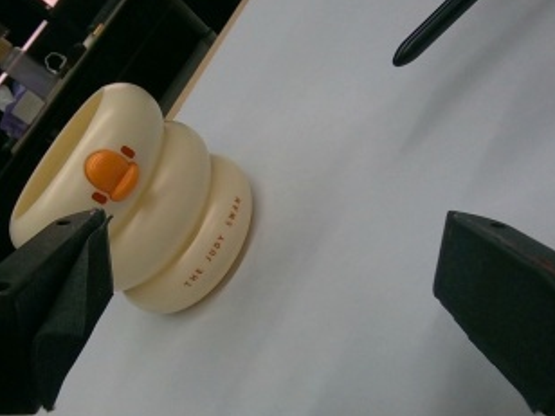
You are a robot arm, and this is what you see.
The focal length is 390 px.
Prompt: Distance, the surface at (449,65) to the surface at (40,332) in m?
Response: 0.192

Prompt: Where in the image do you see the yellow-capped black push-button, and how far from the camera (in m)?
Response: no yellow-capped black push-button in view

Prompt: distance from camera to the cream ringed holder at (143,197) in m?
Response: 0.171

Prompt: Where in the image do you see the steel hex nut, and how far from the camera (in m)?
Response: not found

